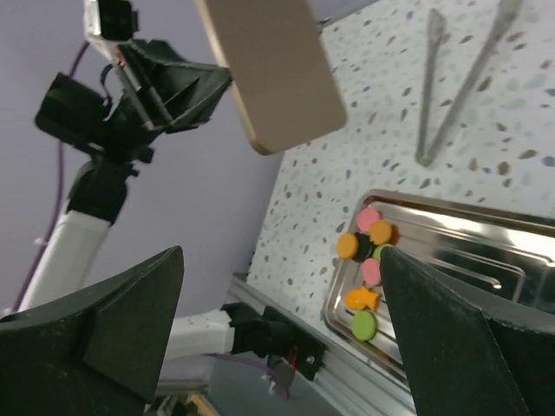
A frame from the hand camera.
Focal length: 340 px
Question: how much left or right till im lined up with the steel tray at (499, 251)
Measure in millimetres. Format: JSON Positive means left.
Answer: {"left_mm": -267}

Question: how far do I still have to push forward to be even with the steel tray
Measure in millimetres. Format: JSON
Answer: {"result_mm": 149}

